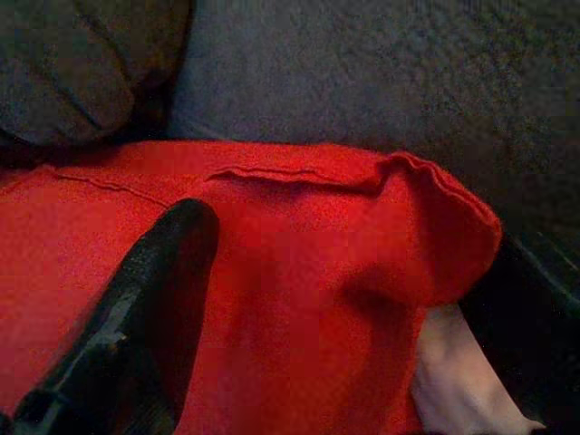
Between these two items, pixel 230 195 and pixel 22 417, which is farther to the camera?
pixel 230 195

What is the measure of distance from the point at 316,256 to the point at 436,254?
29 millimetres

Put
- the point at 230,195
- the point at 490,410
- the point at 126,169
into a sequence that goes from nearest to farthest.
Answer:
the point at 490,410 < the point at 230,195 < the point at 126,169

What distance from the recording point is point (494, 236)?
7.1cm

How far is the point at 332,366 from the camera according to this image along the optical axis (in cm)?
9.3

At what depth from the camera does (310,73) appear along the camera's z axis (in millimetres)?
128

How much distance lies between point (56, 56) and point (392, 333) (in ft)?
0.49

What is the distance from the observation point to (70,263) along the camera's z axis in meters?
0.12

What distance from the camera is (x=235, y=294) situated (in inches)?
4.17

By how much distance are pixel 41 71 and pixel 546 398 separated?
0.17 m

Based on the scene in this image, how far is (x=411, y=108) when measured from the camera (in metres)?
0.10

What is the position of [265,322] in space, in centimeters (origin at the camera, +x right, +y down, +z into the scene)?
(-0.7, 3.0, 10.0)

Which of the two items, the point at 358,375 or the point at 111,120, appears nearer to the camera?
the point at 358,375

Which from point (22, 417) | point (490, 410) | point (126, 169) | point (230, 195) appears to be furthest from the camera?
point (126, 169)

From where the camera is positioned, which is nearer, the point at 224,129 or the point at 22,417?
the point at 22,417

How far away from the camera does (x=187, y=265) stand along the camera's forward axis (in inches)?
3.00

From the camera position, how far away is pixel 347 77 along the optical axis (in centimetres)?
11.5

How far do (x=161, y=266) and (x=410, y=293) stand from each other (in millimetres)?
55

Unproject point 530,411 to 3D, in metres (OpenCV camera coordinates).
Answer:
(0.043, 0.036, 0.066)

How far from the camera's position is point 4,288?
4.54 inches

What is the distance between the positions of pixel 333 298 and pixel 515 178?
0.05m

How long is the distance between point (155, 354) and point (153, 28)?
15.1 cm

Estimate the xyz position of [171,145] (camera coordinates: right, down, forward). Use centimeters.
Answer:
(-5.0, -2.8, 15.3)
